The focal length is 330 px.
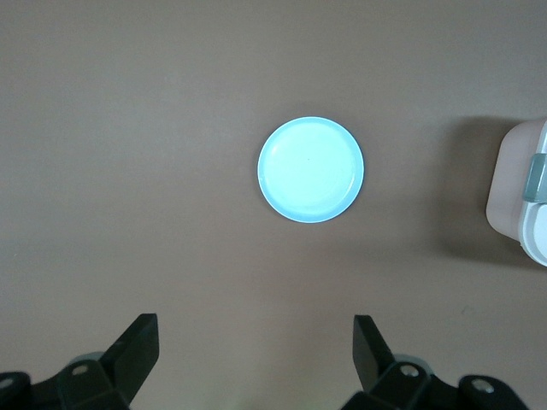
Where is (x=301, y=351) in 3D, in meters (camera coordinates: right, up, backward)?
(0.050, -0.283, -0.653)

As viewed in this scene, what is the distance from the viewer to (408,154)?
0.59 m

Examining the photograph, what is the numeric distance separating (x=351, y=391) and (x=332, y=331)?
13.5 centimetres

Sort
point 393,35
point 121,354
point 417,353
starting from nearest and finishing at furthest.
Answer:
point 121,354, point 393,35, point 417,353

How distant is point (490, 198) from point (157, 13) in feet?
2.19

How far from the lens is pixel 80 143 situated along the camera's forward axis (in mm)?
617

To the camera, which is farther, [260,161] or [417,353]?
[417,353]

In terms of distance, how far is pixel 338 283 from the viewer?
2.063 feet

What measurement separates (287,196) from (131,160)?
30.0 cm

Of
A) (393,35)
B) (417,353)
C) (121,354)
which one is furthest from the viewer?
(417,353)

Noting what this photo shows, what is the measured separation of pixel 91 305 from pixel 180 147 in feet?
1.22

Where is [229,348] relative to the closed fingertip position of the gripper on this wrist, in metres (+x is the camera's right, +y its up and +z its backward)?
(-0.083, -0.219, -0.496)

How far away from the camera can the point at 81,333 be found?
67.4 centimetres

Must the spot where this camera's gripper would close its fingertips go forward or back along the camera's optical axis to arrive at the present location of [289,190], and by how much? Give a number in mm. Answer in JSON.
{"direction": "forward", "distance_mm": 439}

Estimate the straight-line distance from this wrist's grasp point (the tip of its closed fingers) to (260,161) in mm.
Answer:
445

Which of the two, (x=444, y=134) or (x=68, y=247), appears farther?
(x=68, y=247)

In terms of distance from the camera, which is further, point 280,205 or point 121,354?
point 280,205

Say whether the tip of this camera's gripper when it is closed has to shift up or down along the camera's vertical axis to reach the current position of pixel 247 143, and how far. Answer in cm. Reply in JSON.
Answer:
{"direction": "up", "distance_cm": 18.1}

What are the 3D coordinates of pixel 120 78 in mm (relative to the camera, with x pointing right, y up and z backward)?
(-283, 237, -595)

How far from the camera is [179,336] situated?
0.66m

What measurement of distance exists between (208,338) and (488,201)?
1.914 ft

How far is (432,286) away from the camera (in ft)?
2.03

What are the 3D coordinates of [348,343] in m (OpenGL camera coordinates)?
(0.141, -0.265, -0.645)

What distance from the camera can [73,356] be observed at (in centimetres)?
68.3

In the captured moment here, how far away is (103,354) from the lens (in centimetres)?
11.5

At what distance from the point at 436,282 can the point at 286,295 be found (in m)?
0.28

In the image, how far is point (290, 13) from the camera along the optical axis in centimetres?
56.4
